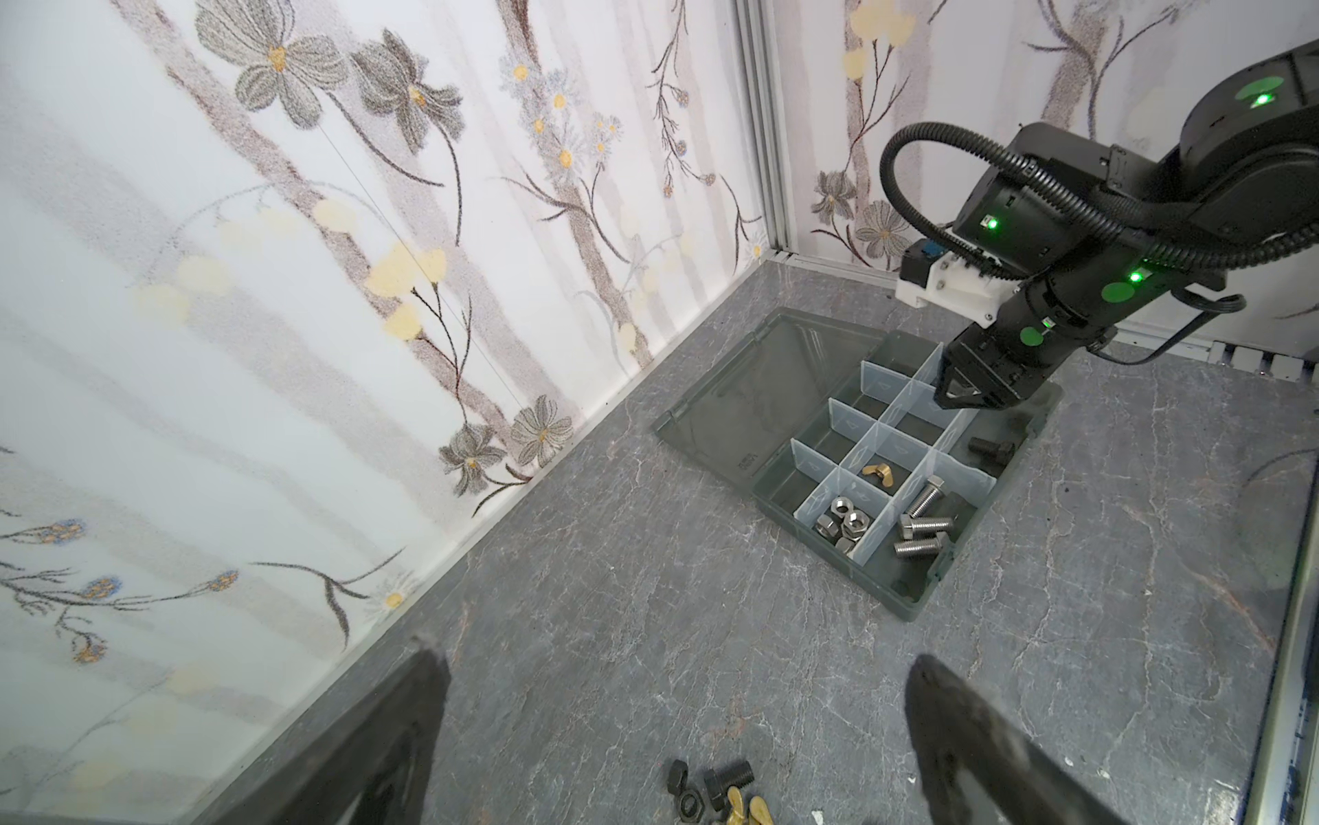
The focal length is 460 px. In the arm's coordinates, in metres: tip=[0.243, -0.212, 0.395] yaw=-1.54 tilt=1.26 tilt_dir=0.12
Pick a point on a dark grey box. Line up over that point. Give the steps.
Dark grey box: at (905, 606)
Going straight down, the gripper lands: below the picture
Error right in the picture ≈ 0.119 m
Error up in the picture ≈ 0.137 m
Picture right, in the arm's axes = (cos(yaw), sin(yaw)) = (cos(-1.54), sin(-1.54)) = (0.031, -1.000)
Picture up, in the arm's axes = (-sin(yaw), cos(yaw)) = (1.000, 0.031)
Move = error right × picture right + error up × picture up = 0.119 × (0.031, -1.000) + 0.137 × (1.000, 0.031) = (0.141, -0.115) m
Goal = tip + move = (0.243, -0.212) + (0.141, -0.115) = (0.384, -0.327) m
Distance to move = √(0.141² + (-0.115)²) = 0.182 m
Lined up to begin with (within 0.02 m)? 0.182 ≥ 0.02, so no
